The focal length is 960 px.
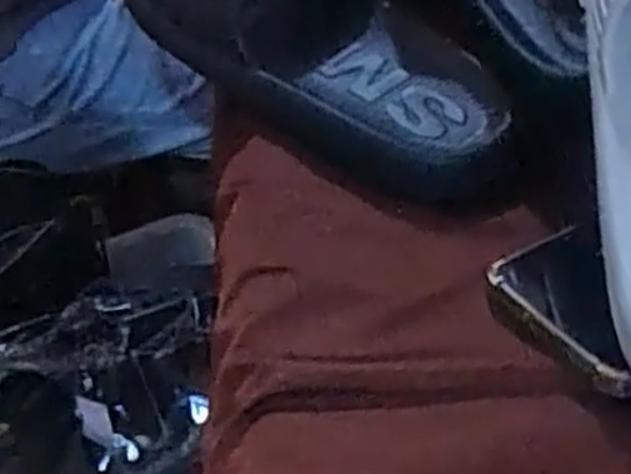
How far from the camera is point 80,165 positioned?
0.923m

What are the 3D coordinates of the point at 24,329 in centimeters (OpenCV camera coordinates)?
(-21.4, 6.7, 71.3)

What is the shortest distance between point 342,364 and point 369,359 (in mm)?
10

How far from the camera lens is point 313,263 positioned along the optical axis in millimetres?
398

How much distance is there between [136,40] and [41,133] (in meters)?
0.126

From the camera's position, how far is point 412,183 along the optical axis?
0.434m

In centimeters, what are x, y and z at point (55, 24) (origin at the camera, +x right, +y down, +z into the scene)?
(-24.4, -19.9, 89.3)

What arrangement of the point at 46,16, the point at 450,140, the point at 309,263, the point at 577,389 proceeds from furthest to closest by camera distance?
the point at 46,16 > the point at 450,140 > the point at 309,263 > the point at 577,389

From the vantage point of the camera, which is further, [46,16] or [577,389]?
[46,16]

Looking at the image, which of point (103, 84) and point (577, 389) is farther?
point (103, 84)

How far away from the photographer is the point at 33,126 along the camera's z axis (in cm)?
90.4

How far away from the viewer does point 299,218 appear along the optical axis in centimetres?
42.4

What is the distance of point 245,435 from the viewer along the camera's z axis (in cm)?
34.2

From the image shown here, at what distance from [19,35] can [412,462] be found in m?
0.680

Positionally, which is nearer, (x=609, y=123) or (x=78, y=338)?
(x=609, y=123)

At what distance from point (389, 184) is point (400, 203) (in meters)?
0.011

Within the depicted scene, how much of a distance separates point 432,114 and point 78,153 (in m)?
0.538

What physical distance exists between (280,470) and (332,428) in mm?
24

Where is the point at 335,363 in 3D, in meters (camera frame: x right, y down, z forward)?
(0.007, 0.047, 0.359)

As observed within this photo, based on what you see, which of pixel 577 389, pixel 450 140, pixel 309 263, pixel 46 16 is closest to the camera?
pixel 577 389

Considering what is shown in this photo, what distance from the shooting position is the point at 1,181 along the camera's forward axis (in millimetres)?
825

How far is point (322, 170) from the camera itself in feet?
1.444

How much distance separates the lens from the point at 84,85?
0.913m
